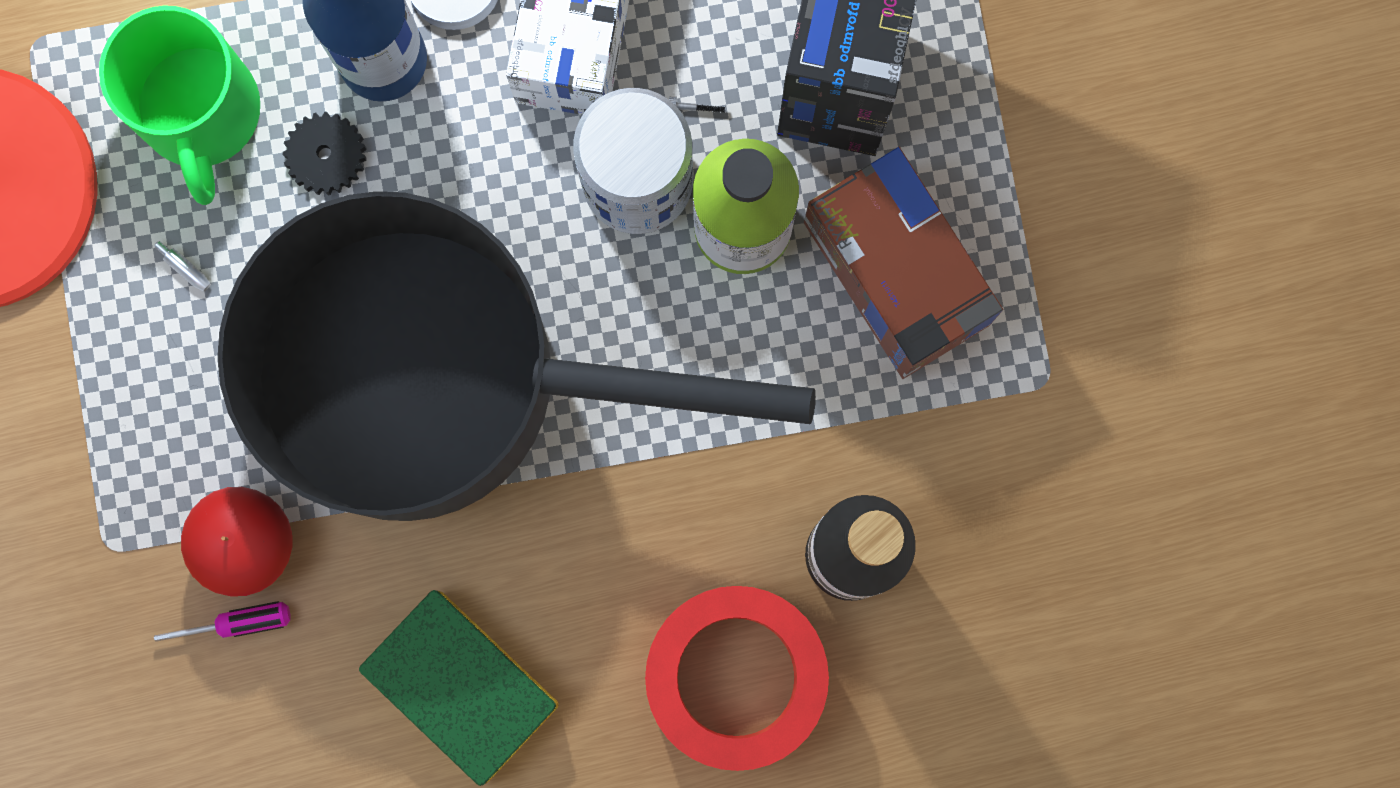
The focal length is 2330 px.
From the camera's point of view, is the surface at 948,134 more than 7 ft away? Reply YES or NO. NO
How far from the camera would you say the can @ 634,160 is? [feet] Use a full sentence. The z-distance from the camera to the can @ 634,160 is 4.7 ft.
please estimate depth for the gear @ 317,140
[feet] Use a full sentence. From the viewpoint of this photo, the gear @ 317,140 is 5.1 ft away.
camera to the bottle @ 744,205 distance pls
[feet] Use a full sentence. From the lens, the bottle @ 744,205 is about 4.6 ft away.
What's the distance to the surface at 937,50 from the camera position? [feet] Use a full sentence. Relative to the camera, the surface at 937,50 sits at a depth of 5.1 ft.
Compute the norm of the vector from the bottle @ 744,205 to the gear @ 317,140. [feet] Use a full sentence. The segment joining the bottle @ 744,205 and the gear @ 317,140 has a length of 1.1 ft.
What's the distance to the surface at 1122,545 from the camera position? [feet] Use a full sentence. From where the picture was taken, the surface at 1122,545 is about 5.0 ft away.
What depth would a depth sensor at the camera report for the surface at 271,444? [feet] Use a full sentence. From the viewpoint of this photo, the surface at 271,444 is 4.9 ft away.
